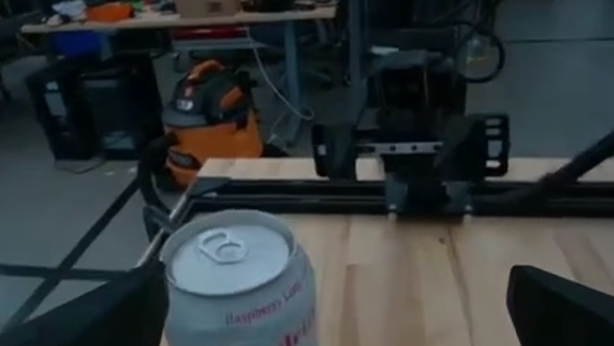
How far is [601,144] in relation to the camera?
24.73 inches

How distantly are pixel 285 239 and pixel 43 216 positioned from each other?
8.647 ft

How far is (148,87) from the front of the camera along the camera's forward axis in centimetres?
296.3

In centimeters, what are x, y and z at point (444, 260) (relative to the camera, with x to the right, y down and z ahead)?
(18.0, 11.5, 61.4)

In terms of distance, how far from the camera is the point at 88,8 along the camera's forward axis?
2.917 m

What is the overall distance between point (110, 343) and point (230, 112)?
2289 millimetres

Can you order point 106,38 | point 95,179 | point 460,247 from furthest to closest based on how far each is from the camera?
point 106,38
point 95,179
point 460,247

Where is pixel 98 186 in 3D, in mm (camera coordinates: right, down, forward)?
(-1177, 82, 2677)

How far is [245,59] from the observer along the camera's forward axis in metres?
3.668

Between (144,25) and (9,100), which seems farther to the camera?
(9,100)

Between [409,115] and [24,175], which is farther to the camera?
[24,175]

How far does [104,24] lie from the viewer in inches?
110.94

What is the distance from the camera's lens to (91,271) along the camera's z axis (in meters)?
2.001

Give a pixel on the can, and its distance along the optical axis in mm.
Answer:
(242, 339), 168 mm

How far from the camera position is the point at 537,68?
3939mm

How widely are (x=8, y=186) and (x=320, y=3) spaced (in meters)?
2.109

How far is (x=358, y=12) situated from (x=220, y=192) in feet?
6.625

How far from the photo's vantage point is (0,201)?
2.595 metres
